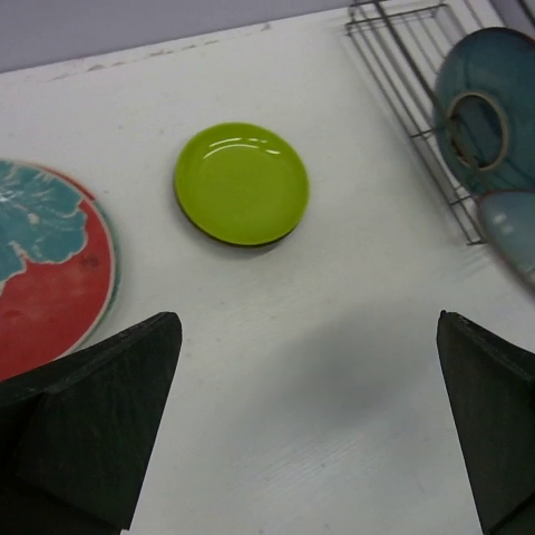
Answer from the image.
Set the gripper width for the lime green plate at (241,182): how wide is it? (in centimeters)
15.0 centimeters
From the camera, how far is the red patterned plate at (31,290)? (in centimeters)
39.2 centimeters
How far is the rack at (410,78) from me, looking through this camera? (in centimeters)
65.3 centimeters
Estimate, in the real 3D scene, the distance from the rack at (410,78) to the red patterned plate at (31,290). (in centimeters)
56.6 centimeters
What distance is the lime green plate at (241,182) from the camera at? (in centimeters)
50.1 centimeters
